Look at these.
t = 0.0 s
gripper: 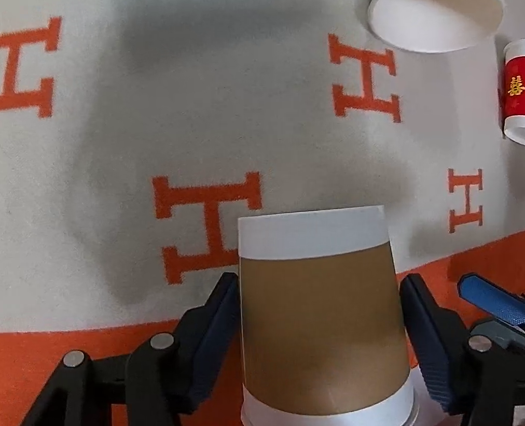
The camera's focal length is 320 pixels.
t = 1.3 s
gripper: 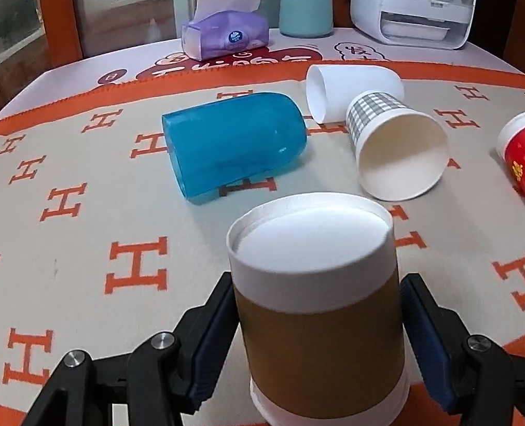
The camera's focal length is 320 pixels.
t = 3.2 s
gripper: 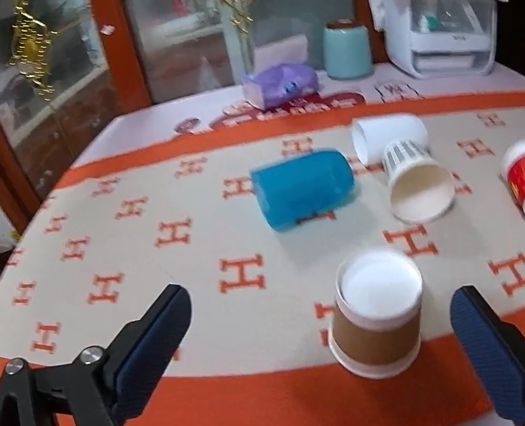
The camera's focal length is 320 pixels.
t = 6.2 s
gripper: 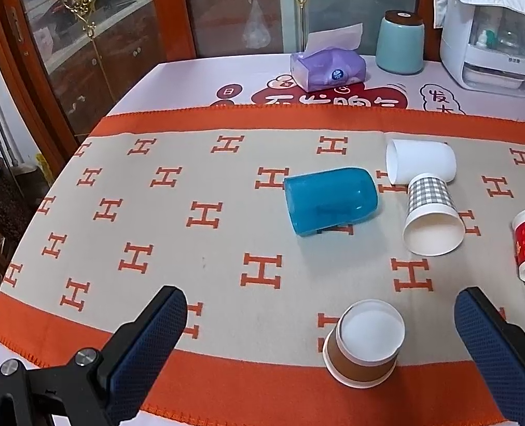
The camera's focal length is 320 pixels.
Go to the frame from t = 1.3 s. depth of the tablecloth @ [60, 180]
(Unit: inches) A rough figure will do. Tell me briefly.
The depth is 11 inches.

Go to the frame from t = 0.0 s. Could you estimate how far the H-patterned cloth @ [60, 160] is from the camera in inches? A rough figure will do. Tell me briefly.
Approximately 4 inches.

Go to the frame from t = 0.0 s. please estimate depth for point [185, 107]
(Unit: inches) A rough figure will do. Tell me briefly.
Estimated at 5 inches.

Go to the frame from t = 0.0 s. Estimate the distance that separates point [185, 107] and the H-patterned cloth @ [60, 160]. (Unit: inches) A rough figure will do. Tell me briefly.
~2 inches

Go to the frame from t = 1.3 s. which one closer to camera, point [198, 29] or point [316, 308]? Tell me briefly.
point [316, 308]

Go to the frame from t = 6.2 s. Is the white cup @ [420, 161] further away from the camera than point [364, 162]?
no

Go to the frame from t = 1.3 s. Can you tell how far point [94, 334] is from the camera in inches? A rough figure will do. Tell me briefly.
I'd estimate 7 inches.

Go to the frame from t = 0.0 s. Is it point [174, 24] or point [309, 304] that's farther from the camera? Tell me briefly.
Farther: point [174, 24]

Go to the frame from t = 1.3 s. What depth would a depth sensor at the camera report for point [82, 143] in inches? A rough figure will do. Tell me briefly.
Point [82, 143] sits about 13 inches away.

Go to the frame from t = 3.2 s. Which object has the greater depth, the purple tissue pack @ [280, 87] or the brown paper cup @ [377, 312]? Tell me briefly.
the purple tissue pack

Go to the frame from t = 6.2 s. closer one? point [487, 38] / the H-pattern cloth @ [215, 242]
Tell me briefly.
the H-pattern cloth @ [215, 242]

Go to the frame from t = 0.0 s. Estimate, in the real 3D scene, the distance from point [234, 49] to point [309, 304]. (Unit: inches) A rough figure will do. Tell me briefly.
They're about 4 inches apart.

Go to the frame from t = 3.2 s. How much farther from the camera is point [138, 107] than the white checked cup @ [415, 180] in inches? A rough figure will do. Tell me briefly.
Just about 21 inches.

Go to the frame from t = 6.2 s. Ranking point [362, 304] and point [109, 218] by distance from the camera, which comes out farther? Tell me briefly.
That's point [109, 218].

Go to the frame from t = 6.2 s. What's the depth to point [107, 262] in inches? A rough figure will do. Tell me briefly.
Close to 16 inches.

